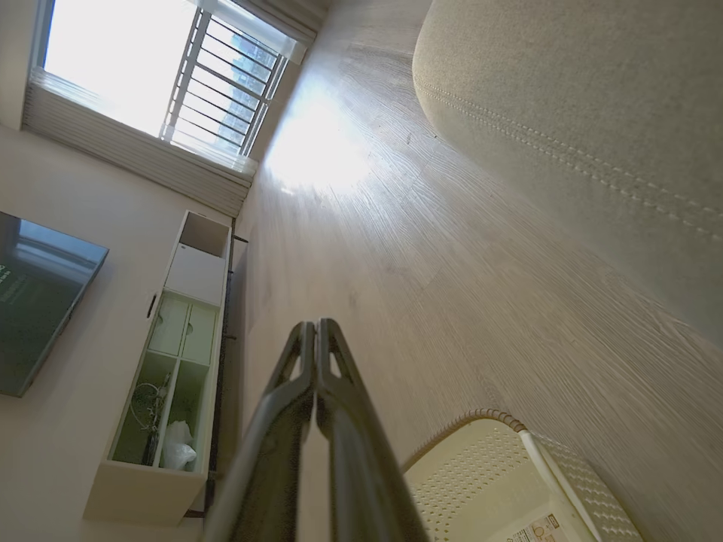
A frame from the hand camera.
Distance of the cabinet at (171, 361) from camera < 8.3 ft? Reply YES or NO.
YES

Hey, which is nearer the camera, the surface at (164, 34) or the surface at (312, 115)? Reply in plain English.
When the surface at (164, 34) and the surface at (312, 115) are compared by distance to the camera, the closer is the surface at (312, 115).

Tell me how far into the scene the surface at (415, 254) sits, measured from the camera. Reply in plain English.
In this image, the depth of the surface at (415, 254) is roughly 2.9 ft.

